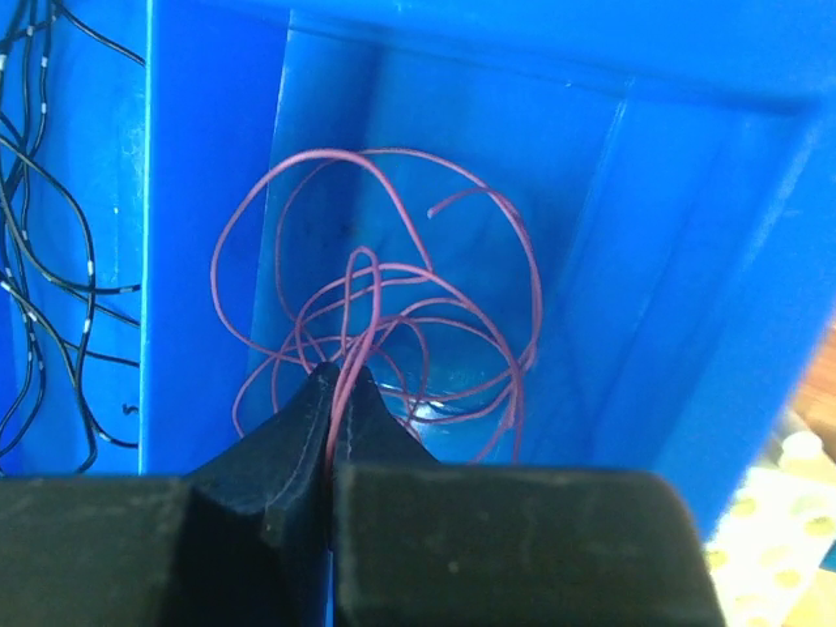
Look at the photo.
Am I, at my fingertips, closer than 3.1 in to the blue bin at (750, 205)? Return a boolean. False
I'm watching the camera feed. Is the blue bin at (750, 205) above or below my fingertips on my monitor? Above
